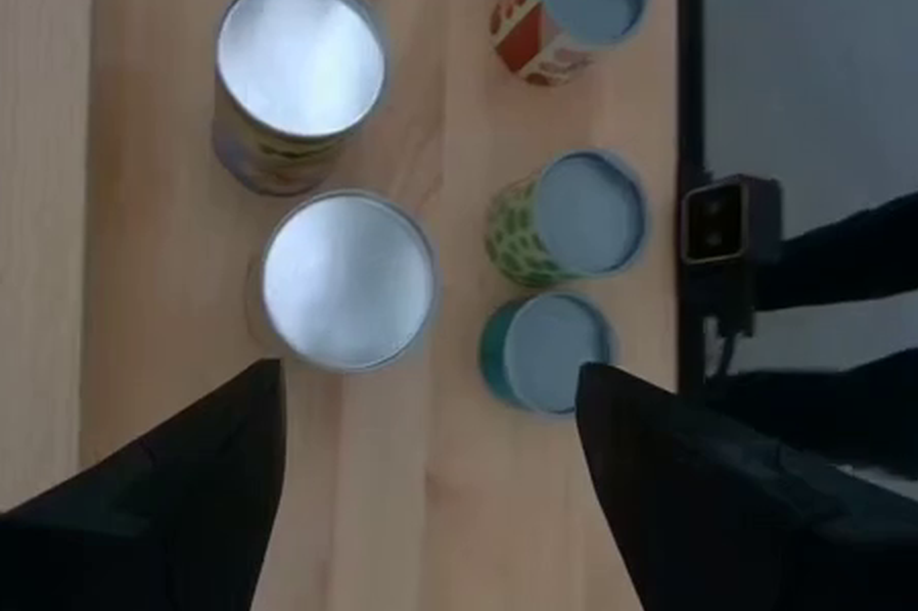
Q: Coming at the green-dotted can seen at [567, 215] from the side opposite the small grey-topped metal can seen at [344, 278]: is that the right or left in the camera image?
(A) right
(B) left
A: (A) right
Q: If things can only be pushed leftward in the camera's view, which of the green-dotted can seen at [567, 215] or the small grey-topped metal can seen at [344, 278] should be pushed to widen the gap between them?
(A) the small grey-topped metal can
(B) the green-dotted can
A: (A) the small grey-topped metal can
